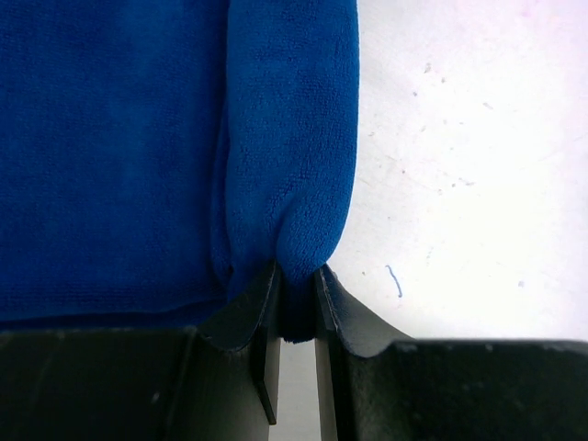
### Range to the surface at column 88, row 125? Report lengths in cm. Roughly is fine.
14 cm.

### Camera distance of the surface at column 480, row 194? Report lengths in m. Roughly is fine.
0.26 m.

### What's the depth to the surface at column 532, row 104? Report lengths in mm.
281 mm.

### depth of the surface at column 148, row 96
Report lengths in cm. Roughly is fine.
14 cm.

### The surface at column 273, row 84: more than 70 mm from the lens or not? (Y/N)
Y.

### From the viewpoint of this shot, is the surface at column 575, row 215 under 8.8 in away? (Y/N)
N.

